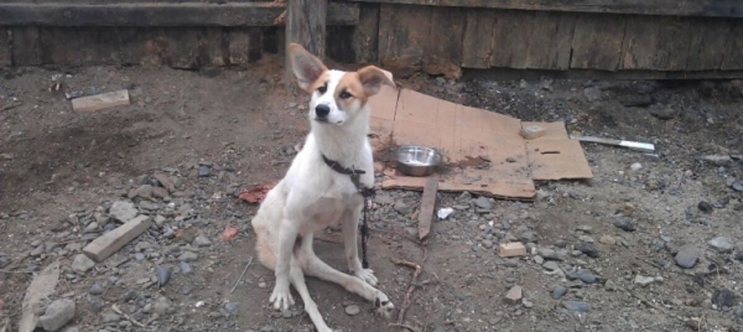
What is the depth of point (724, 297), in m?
4.016
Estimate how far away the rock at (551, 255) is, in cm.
431.6
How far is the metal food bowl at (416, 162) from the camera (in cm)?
532.0
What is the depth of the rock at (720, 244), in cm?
450.4
